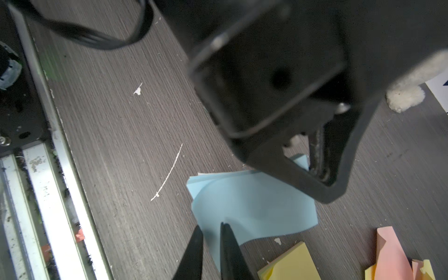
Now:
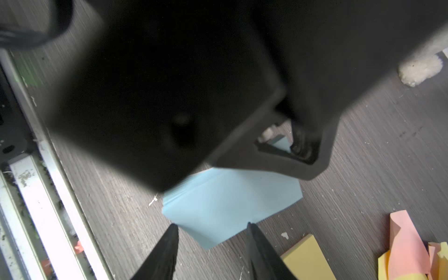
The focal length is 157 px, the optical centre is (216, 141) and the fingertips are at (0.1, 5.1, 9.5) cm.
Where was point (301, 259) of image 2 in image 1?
[291, 266]
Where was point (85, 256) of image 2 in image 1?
[84, 246]
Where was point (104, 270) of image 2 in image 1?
[102, 260]
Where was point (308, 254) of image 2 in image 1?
[298, 261]
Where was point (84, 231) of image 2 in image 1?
[86, 220]
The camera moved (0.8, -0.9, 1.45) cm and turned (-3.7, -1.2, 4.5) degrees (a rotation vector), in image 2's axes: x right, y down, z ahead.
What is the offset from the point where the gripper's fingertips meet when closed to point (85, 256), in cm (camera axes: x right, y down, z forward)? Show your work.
Match in image 1: (84, 246)
Lens distortion: small
Corrected for the turn = (84, 246) rotated by (3.7, 1.2, -4.5) degrees = (102, 240)
Parallax in x = 102 - 85 = 17 px
Pixels from centre = 102 - 216 = -114 px
Depth = (focal length * move right - pixels from centre * move ahead) / parallax = (157 * 0.8 - (-114) * 1.45) / 17 = (125.6 - (-165.3)) / 17 = 290.9 / 17 = 17.1 cm
Right of the camera: about -14.3 cm
Down from the camera: about 11.7 cm
Offset = (right, down, depth) - fingertips = (-14.3, 11.7, 17.1) - (0.1, 5.1, 9.5) = (-14.4, 6.6, 7.6) cm
Would closing now pinch that exact spot? no
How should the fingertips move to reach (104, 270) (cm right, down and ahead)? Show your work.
Match in image 1: (102, 260)
Lens distortion: small
Corrected for the turn = (102, 260) rotated by (3.7, 1.2, -4.5) degrees = (121, 251)
Parallax in y = 251 - 270 = -19 px
Pixels from centre = 251 - 141 = 110 px
Depth = (focal length * move down - pixels from centre * move ahead) / parallax = (157 * (-0.9) - 110 * 1.45) / (-19) = (-141.3 - 159.5) / (-19) = -300.8 / (-19) = 15.8 cm
Right of the camera: about -11.2 cm
Down from the camera: about 12.1 cm
Offset = (right, down, depth) - fingertips = (-11.2, 12.1, 15.8) - (0.1, 5.1, 9.5) = (-11.3, 7.0, 6.3) cm
Would closing now pinch that exact spot? no
